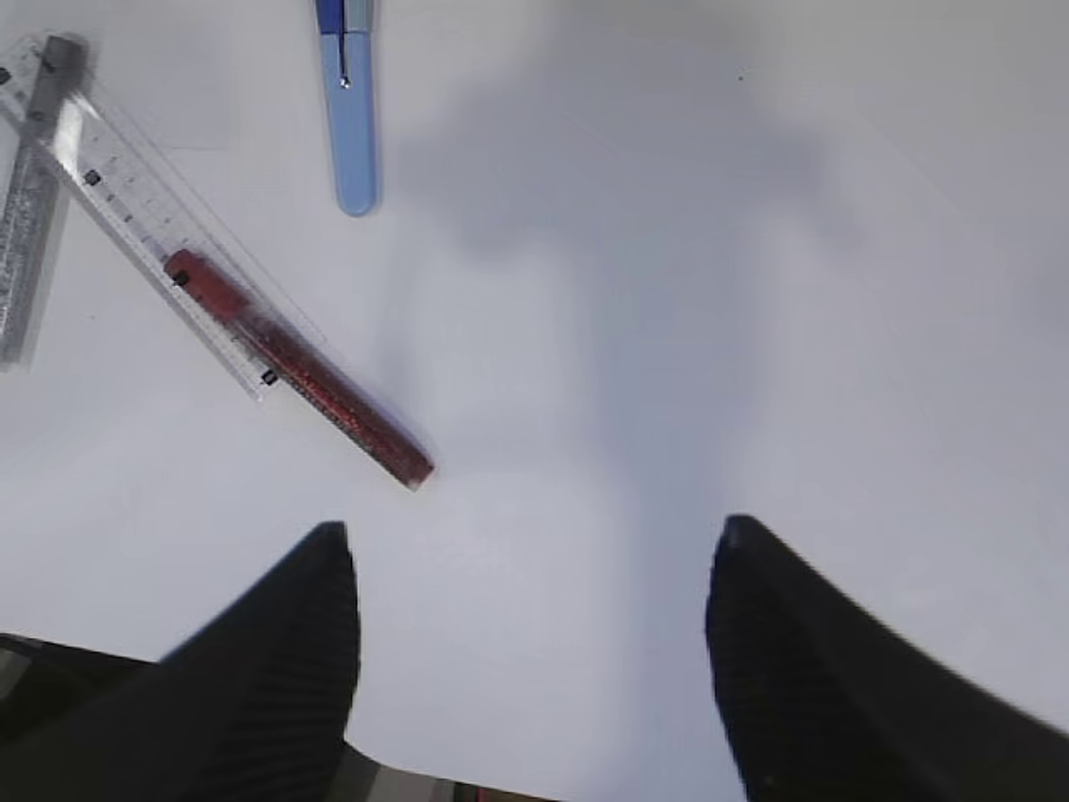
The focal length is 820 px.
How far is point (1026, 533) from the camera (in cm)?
33.5
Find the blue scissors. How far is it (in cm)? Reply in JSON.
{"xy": [348, 101], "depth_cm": 31.8}
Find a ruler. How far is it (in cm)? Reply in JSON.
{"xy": [136, 201], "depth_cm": 32.3}
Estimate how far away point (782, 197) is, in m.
0.325
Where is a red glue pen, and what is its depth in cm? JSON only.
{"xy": [303, 370], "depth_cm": 32.1}
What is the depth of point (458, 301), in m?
0.329
